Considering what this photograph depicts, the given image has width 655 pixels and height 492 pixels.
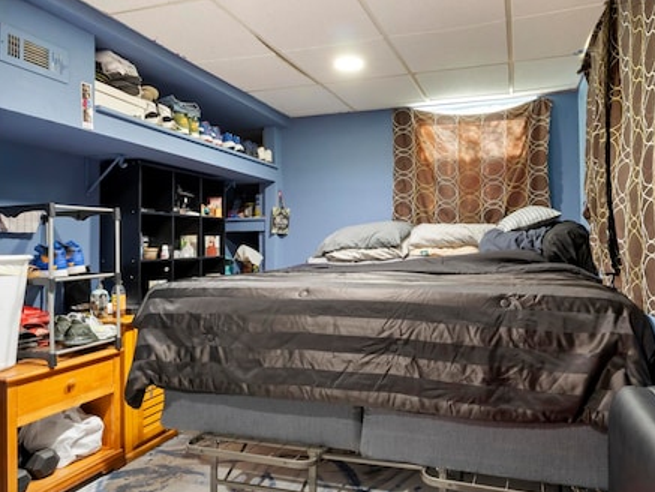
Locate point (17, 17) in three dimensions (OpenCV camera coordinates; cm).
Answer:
(-128, -96, 191)

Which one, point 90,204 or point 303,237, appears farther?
point 303,237

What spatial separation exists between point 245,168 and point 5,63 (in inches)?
71.5

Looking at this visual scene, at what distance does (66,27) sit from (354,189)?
227 centimetres

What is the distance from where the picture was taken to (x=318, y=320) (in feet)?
5.02

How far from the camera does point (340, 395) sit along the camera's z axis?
4.81 feet

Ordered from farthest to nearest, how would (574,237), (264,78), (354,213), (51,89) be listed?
(354,213), (264,78), (574,237), (51,89)

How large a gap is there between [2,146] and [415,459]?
2624 millimetres

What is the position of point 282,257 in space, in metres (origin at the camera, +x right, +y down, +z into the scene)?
(-0.41, 0.11, 4.05)

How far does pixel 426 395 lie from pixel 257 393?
637mm

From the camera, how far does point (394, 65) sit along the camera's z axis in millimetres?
2667

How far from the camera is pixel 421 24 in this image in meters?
2.14

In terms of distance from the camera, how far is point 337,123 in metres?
3.81

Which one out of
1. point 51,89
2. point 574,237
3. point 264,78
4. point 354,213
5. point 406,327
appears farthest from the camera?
point 354,213

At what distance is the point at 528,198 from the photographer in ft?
10.1

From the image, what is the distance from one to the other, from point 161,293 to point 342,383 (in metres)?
0.89

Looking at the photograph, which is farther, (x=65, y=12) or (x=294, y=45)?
(x=294, y=45)

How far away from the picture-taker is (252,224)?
4042 mm

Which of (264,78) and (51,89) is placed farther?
(264,78)

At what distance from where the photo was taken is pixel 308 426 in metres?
1.60

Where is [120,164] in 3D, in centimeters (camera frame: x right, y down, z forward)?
(-135, -54, 296)

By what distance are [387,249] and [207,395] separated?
1.75m

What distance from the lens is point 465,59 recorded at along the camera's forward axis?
8.30 ft
